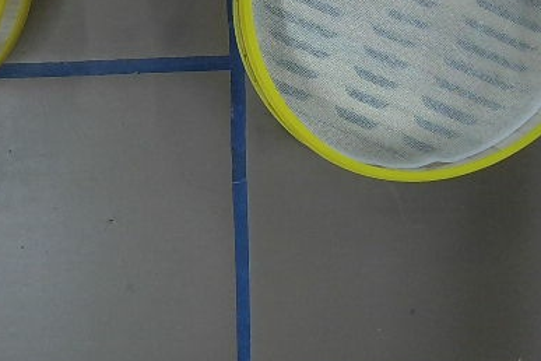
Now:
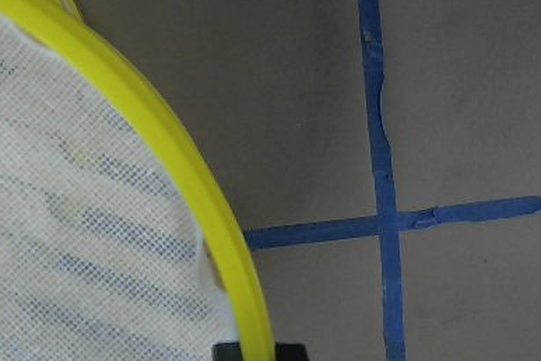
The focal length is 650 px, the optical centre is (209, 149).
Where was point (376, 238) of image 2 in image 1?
[228, 72]
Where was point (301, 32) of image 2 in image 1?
out of view
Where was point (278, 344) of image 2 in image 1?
on the gripper
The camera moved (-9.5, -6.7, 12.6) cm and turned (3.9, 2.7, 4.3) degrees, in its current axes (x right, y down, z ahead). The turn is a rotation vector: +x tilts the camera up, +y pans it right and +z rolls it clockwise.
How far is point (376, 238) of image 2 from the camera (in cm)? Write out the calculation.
In image 1: (228, 72)
Lens distortion: small
Without the rotation = (228, 72) rotated by (-3.9, -2.7, -4.3) degrees = (193, 116)
Shift in x = 193 − 376 = -183 px
Pixels from centre = 193 − 209 = -16 px
Depth = (focal length × move right − pixels from centre × move ahead) ÷ shift = (650 × (-9.5) − (-16) × 12.6) ÷ (-183) = (-6175 − (-201.6)) ÷ (-183) = -5973.4 ÷ (-183) = 32.6 cm
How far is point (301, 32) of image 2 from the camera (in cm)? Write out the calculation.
In image 1: out of view, so can't triangulate
Estimated depth ≈ 31.1 cm
